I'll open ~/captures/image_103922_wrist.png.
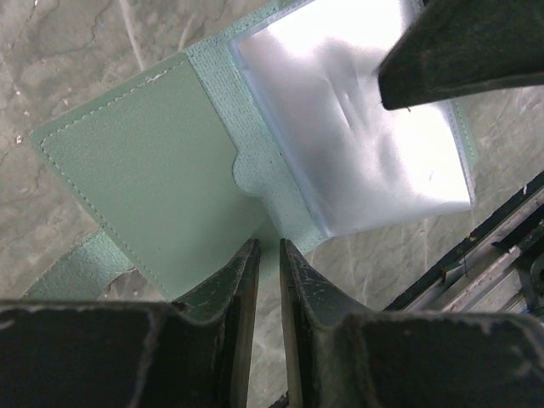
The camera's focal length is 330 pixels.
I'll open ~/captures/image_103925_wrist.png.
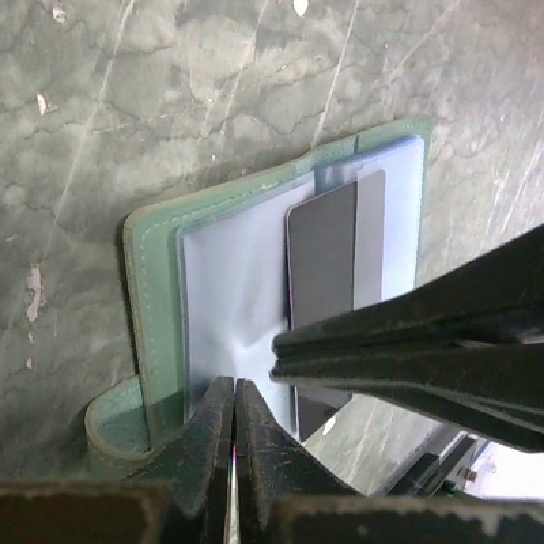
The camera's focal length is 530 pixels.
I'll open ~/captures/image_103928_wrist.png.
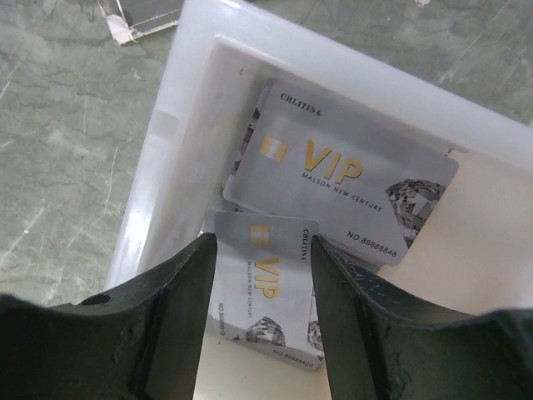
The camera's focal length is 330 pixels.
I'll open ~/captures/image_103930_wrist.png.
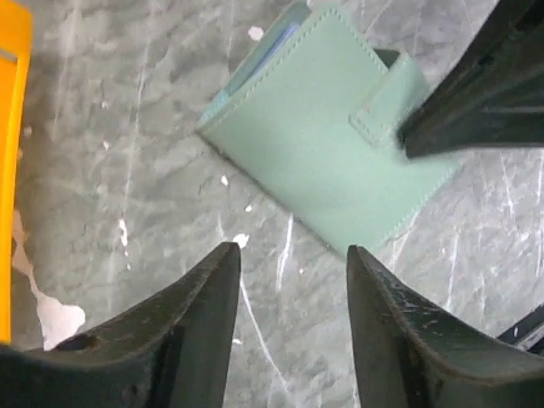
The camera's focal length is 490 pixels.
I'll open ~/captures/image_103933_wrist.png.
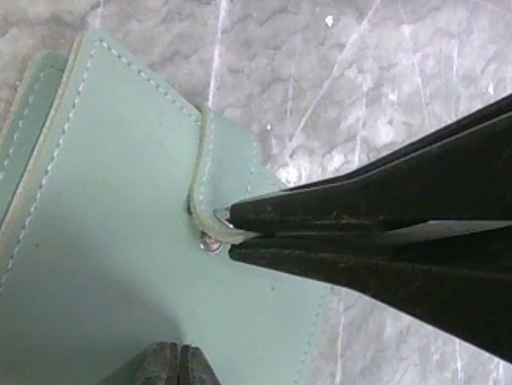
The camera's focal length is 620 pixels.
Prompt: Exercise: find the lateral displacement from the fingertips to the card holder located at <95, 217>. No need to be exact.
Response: Left 2 cm.

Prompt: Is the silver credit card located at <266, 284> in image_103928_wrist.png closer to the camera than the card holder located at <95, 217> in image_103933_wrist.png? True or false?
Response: False.

